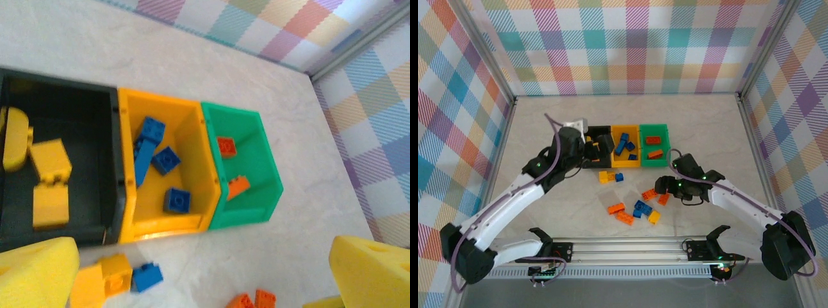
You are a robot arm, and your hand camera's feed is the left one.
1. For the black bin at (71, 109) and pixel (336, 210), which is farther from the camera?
pixel (336, 210)
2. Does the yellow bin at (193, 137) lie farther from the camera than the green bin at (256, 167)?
no
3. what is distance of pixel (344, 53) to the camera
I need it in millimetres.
744 mm
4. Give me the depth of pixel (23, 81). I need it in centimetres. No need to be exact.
26 cm
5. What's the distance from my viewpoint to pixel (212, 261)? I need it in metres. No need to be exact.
0.37 m
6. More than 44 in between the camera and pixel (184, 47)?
no
